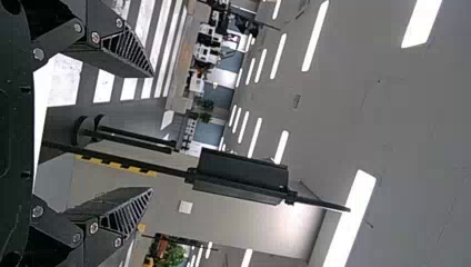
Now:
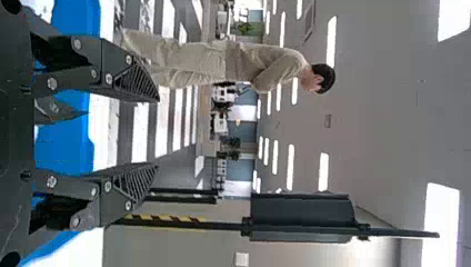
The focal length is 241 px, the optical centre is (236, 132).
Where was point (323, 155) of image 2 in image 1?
[285, 133]
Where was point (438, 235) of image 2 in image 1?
[349, 210]
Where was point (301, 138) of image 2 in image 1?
[270, 113]
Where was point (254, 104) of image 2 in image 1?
[236, 71]
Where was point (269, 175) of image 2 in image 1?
[234, 143]
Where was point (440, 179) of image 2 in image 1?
[366, 168]
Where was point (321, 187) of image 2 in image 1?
[276, 161]
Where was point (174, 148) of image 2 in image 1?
[143, 96]
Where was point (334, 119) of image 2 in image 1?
[302, 101]
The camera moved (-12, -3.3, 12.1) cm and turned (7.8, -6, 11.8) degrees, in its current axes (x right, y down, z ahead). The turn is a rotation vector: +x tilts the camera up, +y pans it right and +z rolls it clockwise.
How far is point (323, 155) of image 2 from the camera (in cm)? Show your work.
Match in image 1: (285, 133)
Lens distortion: small
Corrected for the turn = (285, 133) rotated by (-7.8, 6, -11.8) degrees = (315, 153)
Disparity in x = 315 - 323 = -8 px, too small to triangulate
Depth ≈ 421.6 cm
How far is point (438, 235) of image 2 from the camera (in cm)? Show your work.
Match in image 1: (349, 210)
Lens distortion: small
Corrected for the turn = (349, 210) rotated by (-7.8, 6, -11.8) degrees = (407, 223)
Disparity in x = 407 - 438 = -31 px
Pixels from centre = 407 - 236 = 171 px
Depth = (focal length · move right - pixels from centre · move ahead) / disparity = (241 · (-12) - 171 · 12.1) / (-31) = (-2892 - 2069.1) / (-31) = -4961.1 / (-31) = 160.0 cm
